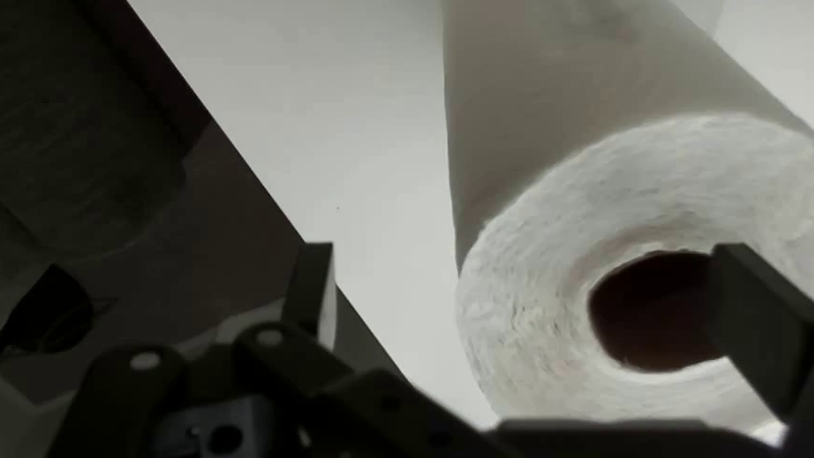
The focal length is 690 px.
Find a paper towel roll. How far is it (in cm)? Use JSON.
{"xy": [630, 154], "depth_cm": 16.6}
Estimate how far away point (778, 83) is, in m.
0.453
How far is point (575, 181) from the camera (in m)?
0.171
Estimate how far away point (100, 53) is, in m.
0.950
